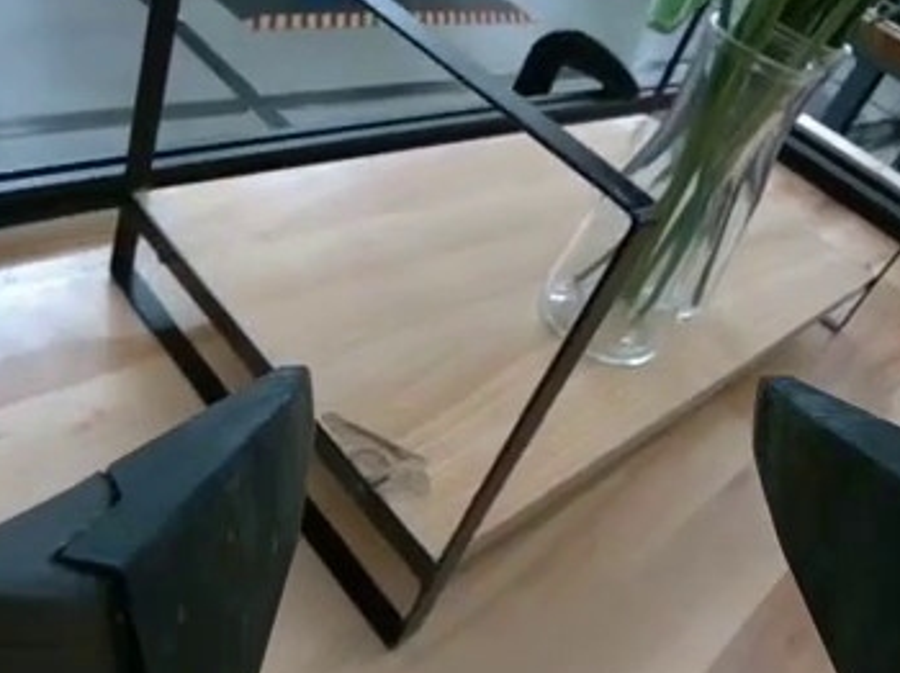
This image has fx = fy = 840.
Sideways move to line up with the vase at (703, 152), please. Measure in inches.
Approximately 3.2 inches to the right.
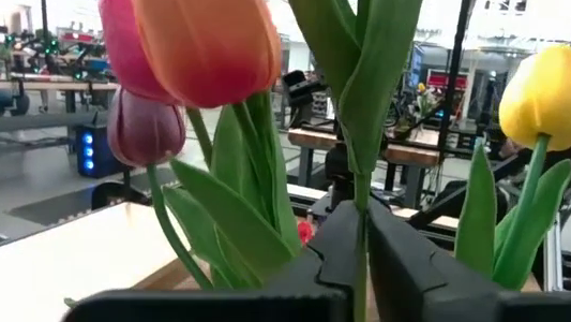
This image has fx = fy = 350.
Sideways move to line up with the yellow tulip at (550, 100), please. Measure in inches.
Approximately 2.7 inches to the right.
